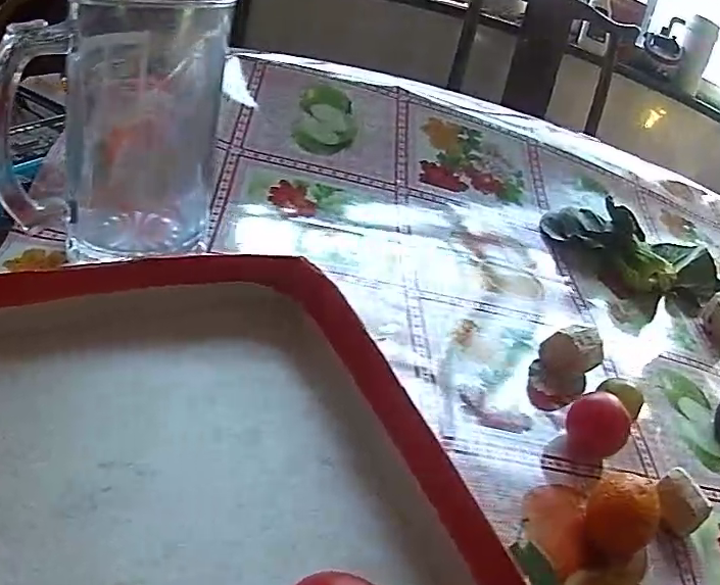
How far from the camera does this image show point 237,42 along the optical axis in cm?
160.2

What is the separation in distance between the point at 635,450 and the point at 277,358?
0.628ft

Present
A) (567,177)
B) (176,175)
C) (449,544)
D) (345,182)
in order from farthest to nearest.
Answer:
1. (567,177)
2. (345,182)
3. (176,175)
4. (449,544)

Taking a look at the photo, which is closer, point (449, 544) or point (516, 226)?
point (449, 544)

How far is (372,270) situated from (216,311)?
11.4 centimetres

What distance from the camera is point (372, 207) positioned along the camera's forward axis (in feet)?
1.45

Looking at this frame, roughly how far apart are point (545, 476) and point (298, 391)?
118 mm

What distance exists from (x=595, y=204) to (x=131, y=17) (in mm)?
426

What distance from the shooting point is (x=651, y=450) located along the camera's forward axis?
1.000ft

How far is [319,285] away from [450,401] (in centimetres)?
8.3

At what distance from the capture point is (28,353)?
0.25m

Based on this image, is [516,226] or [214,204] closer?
[214,204]

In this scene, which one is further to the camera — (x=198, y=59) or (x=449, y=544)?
(x=198, y=59)

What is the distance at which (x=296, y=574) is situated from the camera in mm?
193

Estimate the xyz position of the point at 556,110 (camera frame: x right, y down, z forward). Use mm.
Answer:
(516, -495, 1563)

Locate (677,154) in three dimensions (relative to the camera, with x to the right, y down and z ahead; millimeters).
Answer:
(913, -441, 1636)

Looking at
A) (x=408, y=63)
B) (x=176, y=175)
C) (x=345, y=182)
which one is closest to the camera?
(x=176, y=175)

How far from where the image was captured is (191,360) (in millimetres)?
269

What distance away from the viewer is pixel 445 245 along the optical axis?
0.43 m

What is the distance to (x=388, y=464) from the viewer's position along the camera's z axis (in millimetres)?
240

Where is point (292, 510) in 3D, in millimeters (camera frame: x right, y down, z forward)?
(-24, 78, 215)

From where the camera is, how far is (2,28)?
151.2 centimetres

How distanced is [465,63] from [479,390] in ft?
4.41
